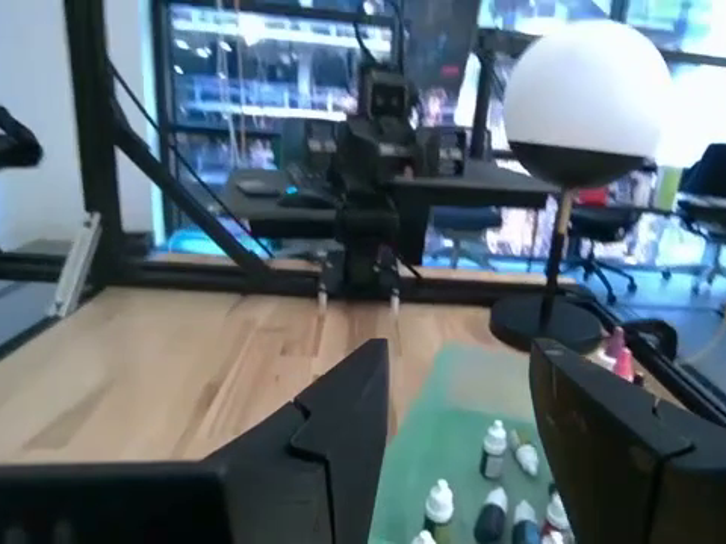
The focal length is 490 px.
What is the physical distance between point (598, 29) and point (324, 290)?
1.605ft

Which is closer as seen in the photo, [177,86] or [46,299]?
[46,299]

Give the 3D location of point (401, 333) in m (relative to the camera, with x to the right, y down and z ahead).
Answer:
(0.053, 0.081, 0.648)

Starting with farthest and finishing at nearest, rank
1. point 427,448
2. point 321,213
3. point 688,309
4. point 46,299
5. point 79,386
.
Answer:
point 688,309 → point 321,213 → point 46,299 → point 79,386 → point 427,448

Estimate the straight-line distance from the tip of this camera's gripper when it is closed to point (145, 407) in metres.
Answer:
0.440

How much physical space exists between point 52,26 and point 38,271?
244.5 centimetres

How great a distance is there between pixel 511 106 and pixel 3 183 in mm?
3015

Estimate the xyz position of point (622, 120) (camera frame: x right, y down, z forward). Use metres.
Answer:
(0.292, -0.172, 0.521)

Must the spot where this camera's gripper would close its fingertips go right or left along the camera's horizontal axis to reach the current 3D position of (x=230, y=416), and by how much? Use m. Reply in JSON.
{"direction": "left", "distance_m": 0.143}

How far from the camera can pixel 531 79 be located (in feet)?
1.810

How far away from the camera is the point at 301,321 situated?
67.2 centimetres

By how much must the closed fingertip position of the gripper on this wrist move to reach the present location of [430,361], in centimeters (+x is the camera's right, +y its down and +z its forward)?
(5.9, 8.9, 47.1)

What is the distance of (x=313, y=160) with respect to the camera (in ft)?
1.783

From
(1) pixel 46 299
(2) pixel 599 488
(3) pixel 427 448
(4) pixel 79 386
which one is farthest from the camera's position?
(1) pixel 46 299

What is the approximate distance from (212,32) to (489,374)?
3501 mm

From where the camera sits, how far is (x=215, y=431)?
442mm

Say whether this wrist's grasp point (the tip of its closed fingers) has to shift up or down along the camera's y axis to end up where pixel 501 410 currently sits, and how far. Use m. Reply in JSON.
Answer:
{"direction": "down", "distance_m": 0.116}

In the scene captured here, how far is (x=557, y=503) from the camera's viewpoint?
12.77 inches

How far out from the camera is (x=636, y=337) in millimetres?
632

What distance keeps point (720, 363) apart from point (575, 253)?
122.5 cm

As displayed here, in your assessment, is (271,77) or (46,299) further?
(271,77)

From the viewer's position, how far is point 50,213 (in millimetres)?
2842

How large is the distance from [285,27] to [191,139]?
39.41 inches

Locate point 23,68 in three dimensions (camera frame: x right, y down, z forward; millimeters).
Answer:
(-1692, -1021, 2628)

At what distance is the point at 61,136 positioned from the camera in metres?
2.759

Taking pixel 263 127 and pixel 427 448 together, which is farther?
pixel 263 127

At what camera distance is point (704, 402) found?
1.571ft
